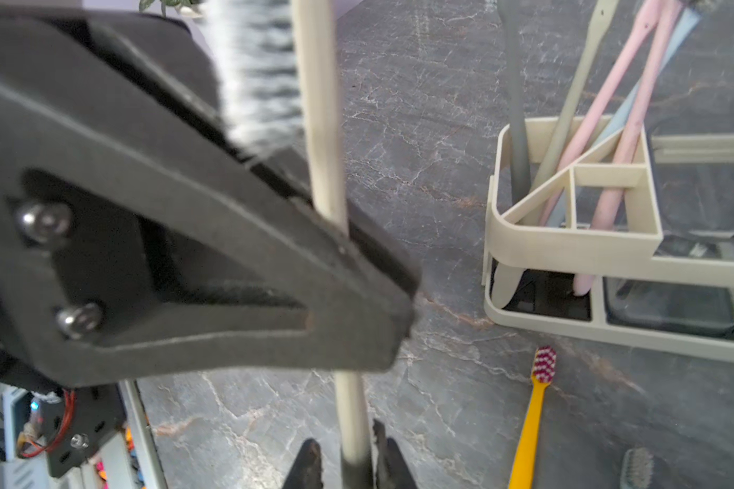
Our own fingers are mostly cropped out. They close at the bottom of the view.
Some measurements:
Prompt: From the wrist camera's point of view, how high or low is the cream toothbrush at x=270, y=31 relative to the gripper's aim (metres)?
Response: up by 0.093

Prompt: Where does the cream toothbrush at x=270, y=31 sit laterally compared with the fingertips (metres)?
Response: left by 0.012

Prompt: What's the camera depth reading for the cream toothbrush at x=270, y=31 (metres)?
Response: 0.054

